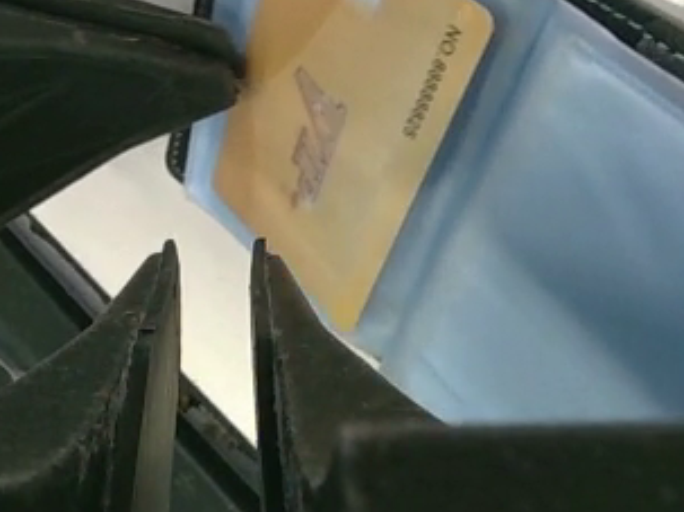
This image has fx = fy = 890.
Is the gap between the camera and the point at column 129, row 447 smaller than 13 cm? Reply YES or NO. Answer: YES
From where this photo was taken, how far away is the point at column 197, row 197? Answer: Around 23 cm.
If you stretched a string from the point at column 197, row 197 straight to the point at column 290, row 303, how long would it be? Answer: The distance is about 12 cm.
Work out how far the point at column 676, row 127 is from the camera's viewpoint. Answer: Somewhere near 14 cm.
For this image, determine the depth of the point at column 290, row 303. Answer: It's about 12 cm away.
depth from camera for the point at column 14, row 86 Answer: It's about 17 cm away.
